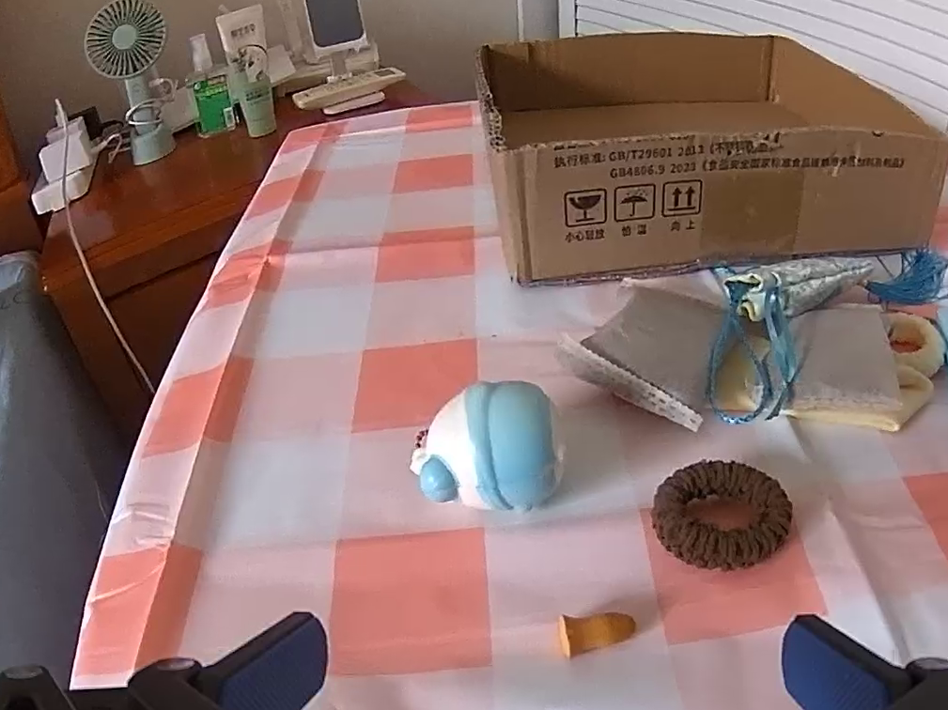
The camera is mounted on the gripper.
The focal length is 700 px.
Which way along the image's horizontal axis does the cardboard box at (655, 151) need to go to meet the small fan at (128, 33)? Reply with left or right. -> left
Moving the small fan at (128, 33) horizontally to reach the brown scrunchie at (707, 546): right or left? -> right
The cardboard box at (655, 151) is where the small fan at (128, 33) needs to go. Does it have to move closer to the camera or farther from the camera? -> closer
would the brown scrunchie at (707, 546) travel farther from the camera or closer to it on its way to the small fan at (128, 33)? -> farther
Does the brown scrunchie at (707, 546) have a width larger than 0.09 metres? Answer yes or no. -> no
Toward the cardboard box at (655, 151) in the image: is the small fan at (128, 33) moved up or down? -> down
